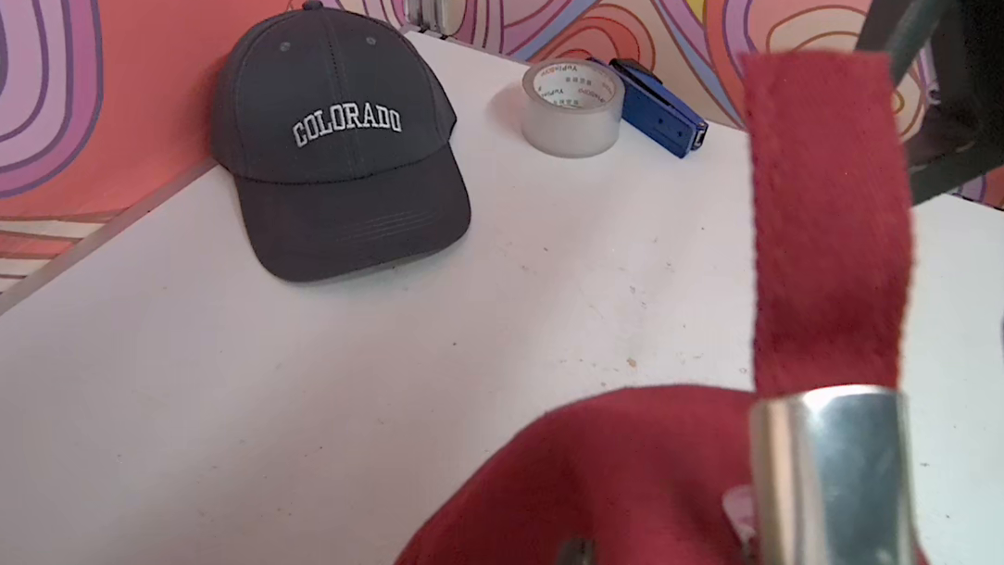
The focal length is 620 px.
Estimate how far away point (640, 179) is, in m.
0.571
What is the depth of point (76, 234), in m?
0.471
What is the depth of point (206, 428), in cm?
35.7
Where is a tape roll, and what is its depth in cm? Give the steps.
Pixel: (570, 93)
Edge pixels: (523, 108), (621, 108)
Size in the image = 621 - 523 = 98 px
Physical size ≈ 9.0 cm
Distance from the camera = focal length × physical size / size in the image = 620 × 9.0 / 98 = 56.9 cm
